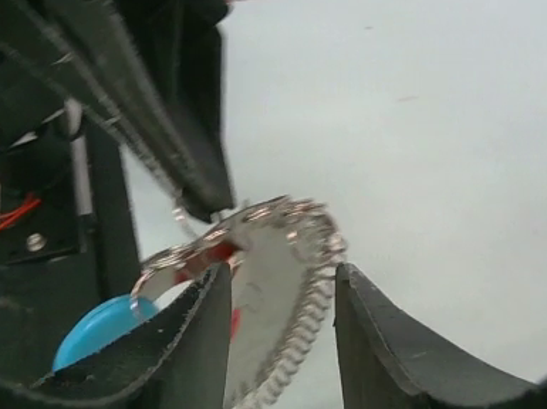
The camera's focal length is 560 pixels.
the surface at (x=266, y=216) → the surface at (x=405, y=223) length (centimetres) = 34.3
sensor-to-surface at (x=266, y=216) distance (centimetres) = 18.9
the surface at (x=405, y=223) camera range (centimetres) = 50.8
